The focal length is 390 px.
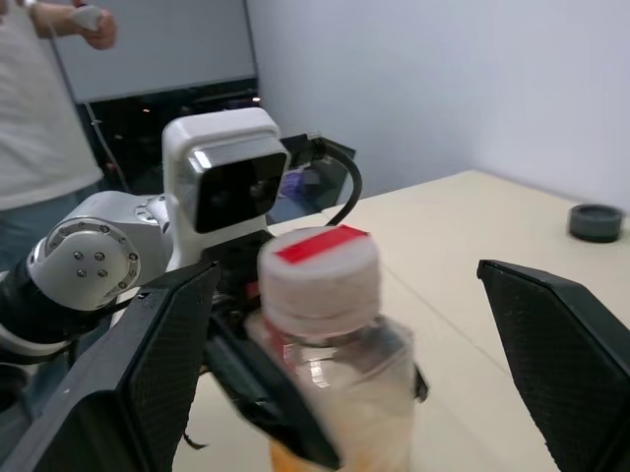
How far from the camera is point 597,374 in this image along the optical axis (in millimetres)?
62

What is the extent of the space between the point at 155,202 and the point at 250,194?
106 millimetres

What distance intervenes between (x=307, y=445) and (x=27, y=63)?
3.641 ft

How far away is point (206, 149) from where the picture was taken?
144 mm

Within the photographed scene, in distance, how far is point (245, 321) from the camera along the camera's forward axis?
15.2 cm

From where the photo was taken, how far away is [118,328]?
2.67 inches

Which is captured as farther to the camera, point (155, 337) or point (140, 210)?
point (140, 210)

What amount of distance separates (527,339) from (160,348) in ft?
0.239

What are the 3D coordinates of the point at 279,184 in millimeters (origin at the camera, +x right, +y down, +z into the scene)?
(-13, -23, 171)

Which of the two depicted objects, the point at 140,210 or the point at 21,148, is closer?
the point at 140,210

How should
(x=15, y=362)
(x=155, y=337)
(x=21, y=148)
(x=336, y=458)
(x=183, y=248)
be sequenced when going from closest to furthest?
1. (x=155, y=337)
2. (x=336, y=458)
3. (x=183, y=248)
4. (x=15, y=362)
5. (x=21, y=148)

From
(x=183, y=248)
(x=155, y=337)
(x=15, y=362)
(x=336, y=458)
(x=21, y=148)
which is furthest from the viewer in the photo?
(x=21, y=148)

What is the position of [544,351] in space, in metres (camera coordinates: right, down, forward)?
(0.046, 0.022, 0.075)

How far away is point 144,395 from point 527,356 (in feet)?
0.246

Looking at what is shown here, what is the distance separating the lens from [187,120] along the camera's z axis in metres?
0.150

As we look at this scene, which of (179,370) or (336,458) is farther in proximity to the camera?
(336,458)

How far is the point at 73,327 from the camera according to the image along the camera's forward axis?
0.793 feet

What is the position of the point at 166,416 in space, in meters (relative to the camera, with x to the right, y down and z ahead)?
(-0.025, 0.031, 0.068)

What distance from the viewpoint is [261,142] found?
155 mm

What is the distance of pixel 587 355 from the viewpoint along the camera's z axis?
0.064 metres

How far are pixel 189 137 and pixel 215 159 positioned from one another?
13mm

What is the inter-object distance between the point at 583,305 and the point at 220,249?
0.146 metres

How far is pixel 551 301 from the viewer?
7.4 cm
